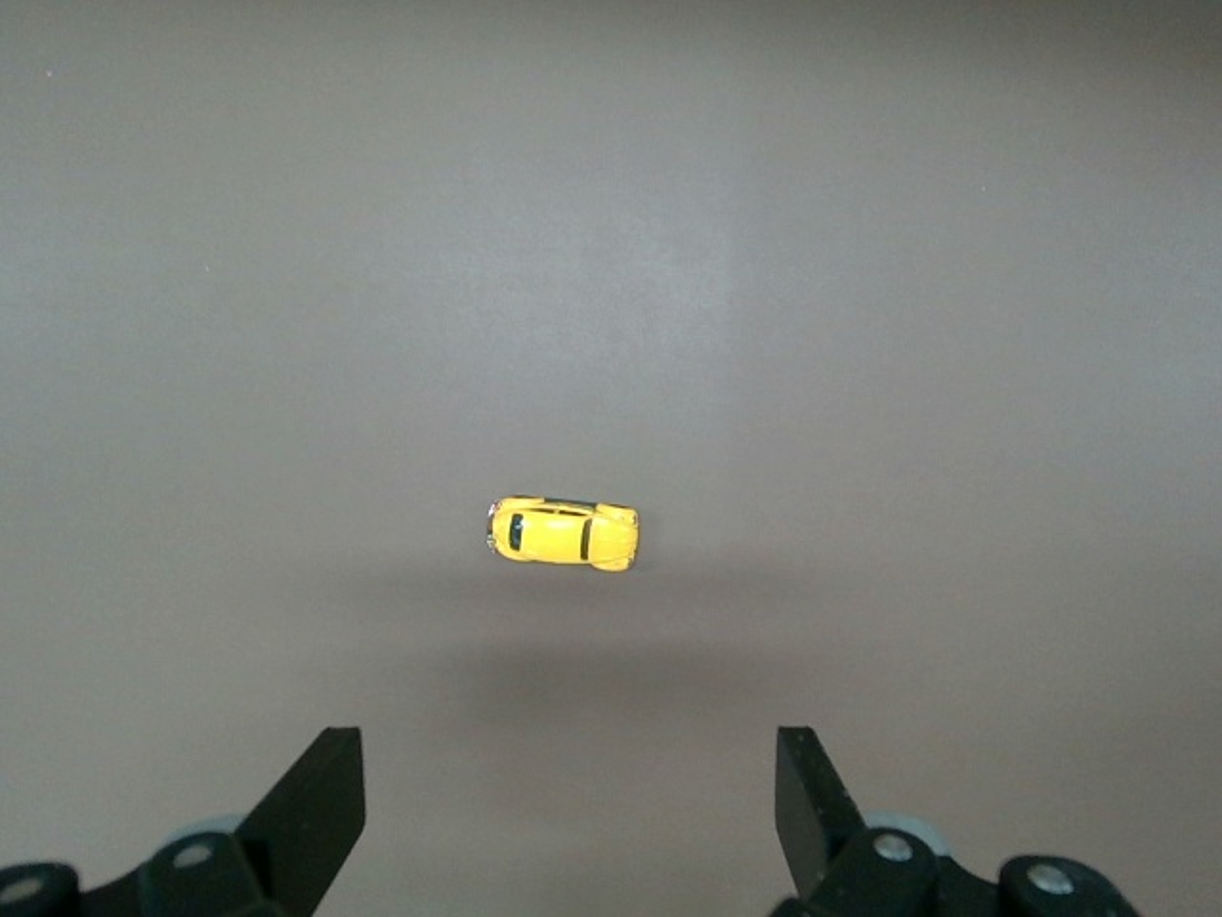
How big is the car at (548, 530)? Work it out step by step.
Actual size: about 11.0 cm
Opposite edges: (487, 524), (639, 541)
Apparent size = sqrt((639 - 487)^2 + (541 - 524)^2) = 153 px
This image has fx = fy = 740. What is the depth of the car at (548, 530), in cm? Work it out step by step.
Depth = focal length * actual size / apparent size = 740 * 11.0 / 153 = 53.2 cm
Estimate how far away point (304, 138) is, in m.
0.529
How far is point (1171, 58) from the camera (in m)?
0.534
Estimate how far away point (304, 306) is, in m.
0.538
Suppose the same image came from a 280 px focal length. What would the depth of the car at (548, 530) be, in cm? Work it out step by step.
Depth = focal length * actual size / apparent size = 280 * 11.0 / 153 = 20.1 cm
